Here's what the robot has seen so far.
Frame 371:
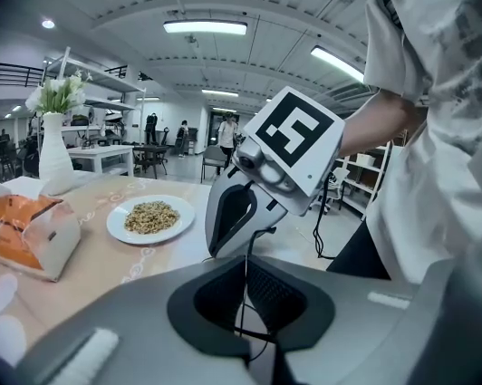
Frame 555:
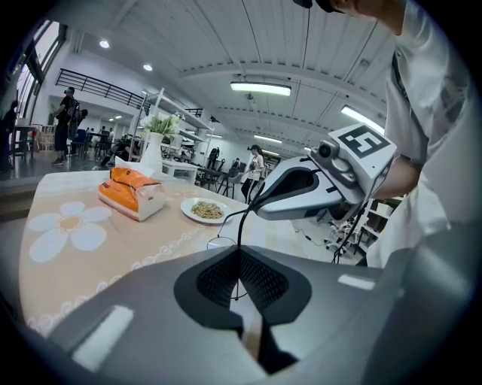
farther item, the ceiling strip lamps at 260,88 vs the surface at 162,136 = The ceiling strip lamps at 260,88
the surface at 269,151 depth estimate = 4.69m
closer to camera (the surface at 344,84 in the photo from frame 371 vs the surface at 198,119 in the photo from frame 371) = The surface at 344,84 in the photo from frame 371
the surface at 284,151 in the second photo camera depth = 4.61m
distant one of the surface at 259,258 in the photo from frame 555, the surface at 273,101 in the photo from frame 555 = The surface at 273,101 in the photo from frame 555
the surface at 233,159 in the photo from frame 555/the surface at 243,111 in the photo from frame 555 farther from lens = The surface at 233,159 in the photo from frame 555
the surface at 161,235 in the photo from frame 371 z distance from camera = 0.18m
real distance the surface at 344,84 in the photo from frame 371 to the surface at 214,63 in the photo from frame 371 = 3.25m
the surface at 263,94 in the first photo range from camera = 4.21m
